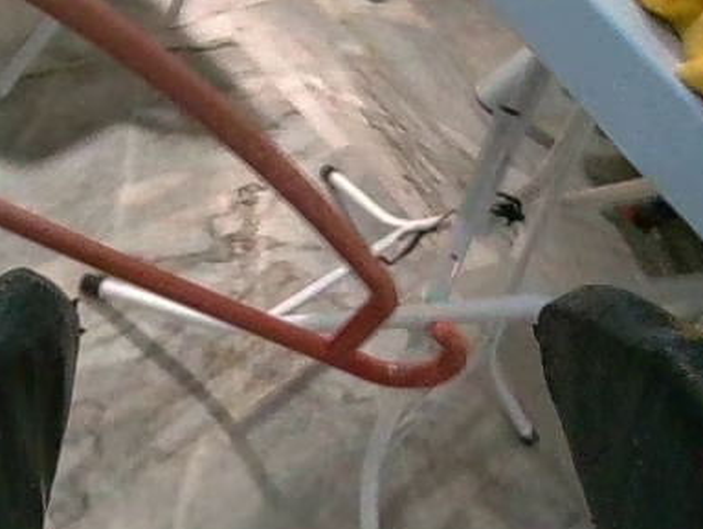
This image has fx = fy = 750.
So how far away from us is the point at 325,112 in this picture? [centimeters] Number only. 148.7
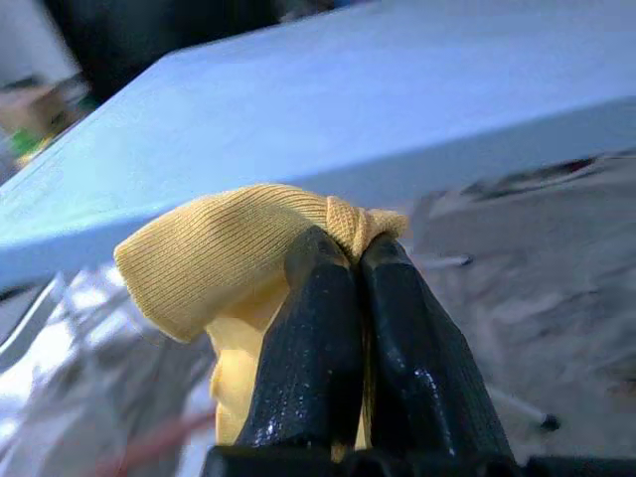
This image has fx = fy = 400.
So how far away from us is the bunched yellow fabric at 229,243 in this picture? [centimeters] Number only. 9.7
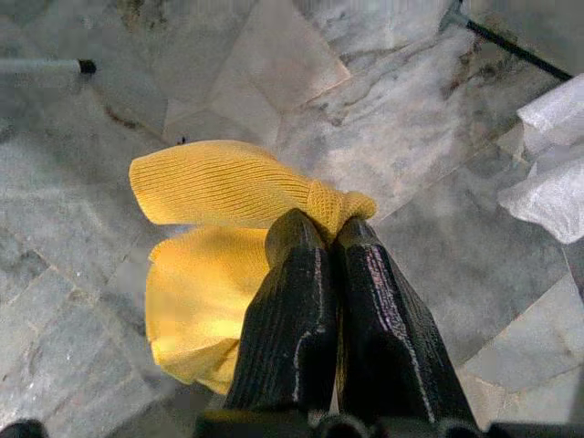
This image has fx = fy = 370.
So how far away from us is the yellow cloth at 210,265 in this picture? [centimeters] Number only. 13.2
